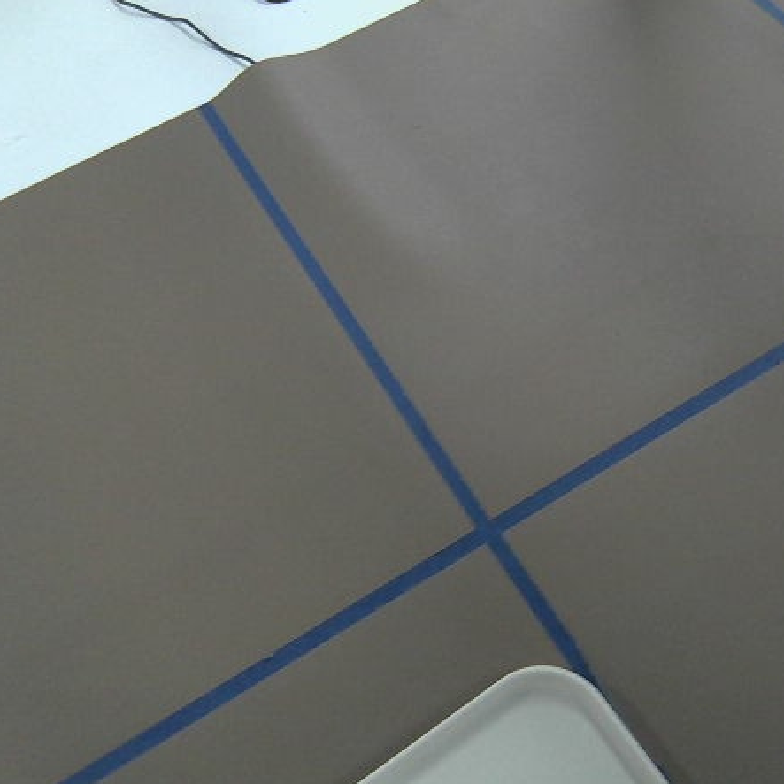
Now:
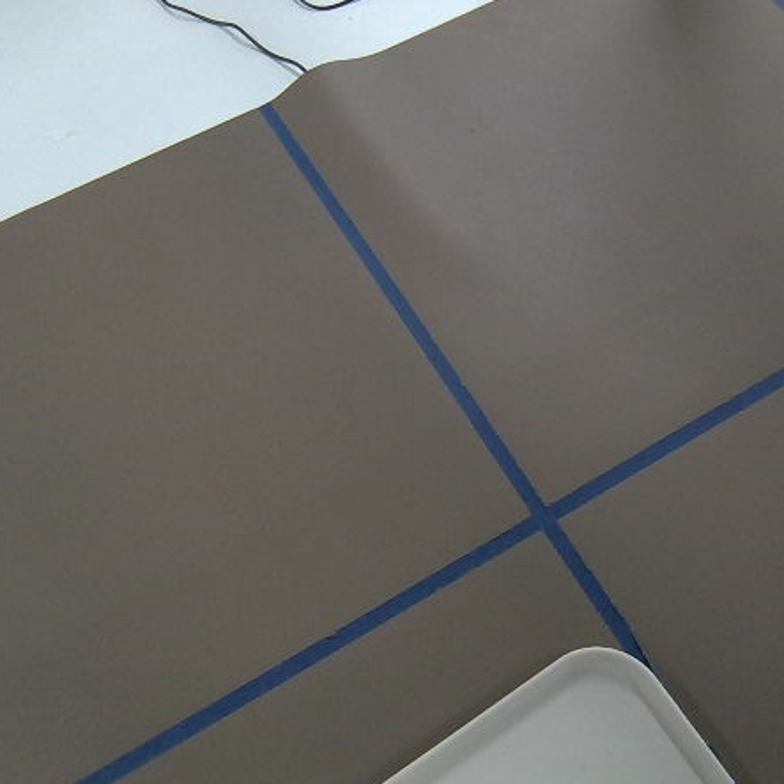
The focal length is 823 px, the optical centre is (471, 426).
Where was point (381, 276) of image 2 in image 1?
[323, 281]
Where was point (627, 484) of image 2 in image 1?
[575, 493]
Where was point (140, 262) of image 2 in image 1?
[76, 271]
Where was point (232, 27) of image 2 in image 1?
[184, 22]
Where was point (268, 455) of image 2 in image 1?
[204, 471]
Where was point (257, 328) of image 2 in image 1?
[195, 337]
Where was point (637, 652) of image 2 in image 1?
[584, 670]
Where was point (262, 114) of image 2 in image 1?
[202, 113]
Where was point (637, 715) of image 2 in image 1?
[583, 738]
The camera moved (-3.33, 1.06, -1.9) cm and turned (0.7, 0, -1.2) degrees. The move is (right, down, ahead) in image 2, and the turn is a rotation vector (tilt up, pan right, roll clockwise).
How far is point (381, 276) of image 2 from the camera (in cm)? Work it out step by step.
Same point in image 1: (323, 281)
Lens distortion: small
With the camera's turn undone = (323, 281) rotated by (-0.7, 0, 1.2) degrees = (326, 288)
Shift in x = 326 - 381 = -55 px
Pixels from centre = 326 - 471 = -145 px
Depth = (focal length * move right - pixels from centre * move ahead) / shift = (823 * (-3.33) - (-145) * (-1.9)) / (-55) = (-2740.59 - 275.5) / (-55) = -3016.09 / (-55) = 54.8 cm
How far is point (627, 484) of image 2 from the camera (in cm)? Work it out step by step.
Same point in image 1: (575, 493)
Lens distortion: small
With the camera's turn undone = (575, 493) rotated by (-0.7, 0, 1.2) degrees = (574, 505)
Shift in x = 574 - 627 = -53 px
Pixels from centre = 574 - 471 = 103 px
Depth = (focal length * move right - pixels from centre * move ahead) / shift = (823 * (-3.33) - 103 * (-1.9)) / (-53) = (-2740.59 - (-195.7)) / (-53) = -2544.89 / (-53) = 48.0 cm
